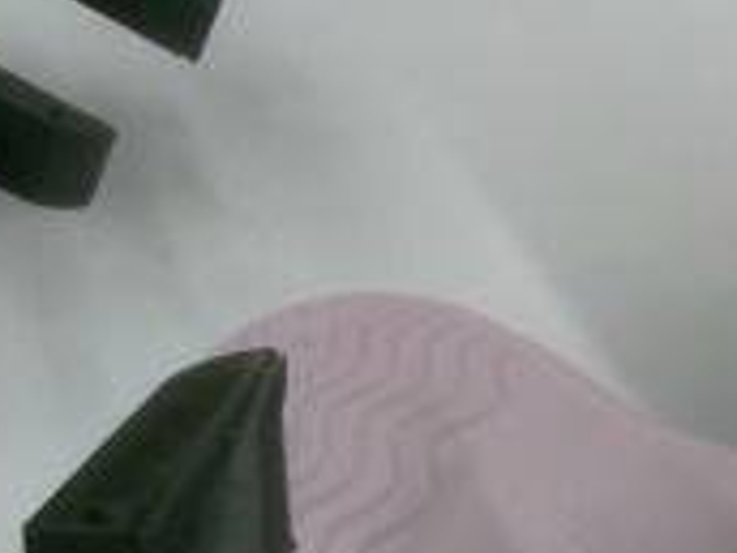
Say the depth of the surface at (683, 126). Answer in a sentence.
From where the picture was taken, the surface at (683, 126) is about 28.3 centimetres away.
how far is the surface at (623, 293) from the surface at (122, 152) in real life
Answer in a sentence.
The estimated distance from the surface at (623, 293) to the surface at (122, 152) is 15.9 centimetres.
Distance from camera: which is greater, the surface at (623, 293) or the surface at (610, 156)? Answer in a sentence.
Of the pair the surface at (623, 293) and the surface at (610, 156), the one farther out is the surface at (610, 156).
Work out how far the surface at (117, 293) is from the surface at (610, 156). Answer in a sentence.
From the surface at (117, 293) to the surface at (610, 156) it is 14.5 centimetres.
